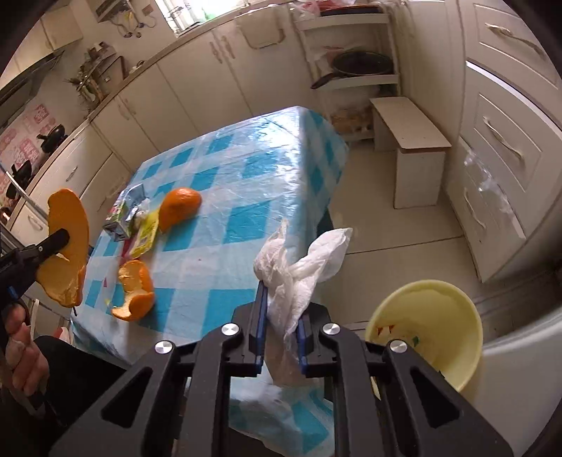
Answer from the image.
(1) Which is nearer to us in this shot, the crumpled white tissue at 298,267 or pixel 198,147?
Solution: the crumpled white tissue at 298,267
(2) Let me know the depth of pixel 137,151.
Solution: 1.231 m
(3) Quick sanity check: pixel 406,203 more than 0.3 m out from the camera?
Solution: yes
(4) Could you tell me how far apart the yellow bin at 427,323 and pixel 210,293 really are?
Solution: 0.452 m
